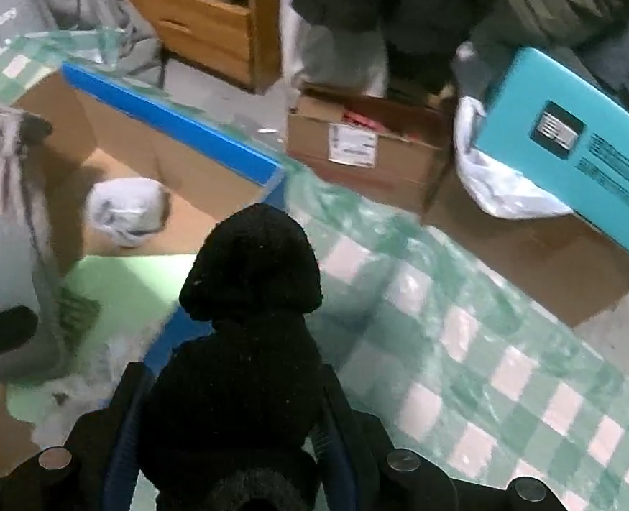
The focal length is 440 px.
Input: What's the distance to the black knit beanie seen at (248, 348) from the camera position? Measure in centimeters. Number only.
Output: 9.4
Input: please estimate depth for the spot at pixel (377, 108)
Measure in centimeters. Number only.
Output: 75.9
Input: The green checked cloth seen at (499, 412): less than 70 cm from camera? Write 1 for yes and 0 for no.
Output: 1
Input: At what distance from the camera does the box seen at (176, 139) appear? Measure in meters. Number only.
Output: 0.295
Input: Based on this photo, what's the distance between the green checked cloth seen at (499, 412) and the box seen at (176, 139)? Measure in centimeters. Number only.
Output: 31.5
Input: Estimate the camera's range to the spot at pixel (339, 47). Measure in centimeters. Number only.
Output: 70.8
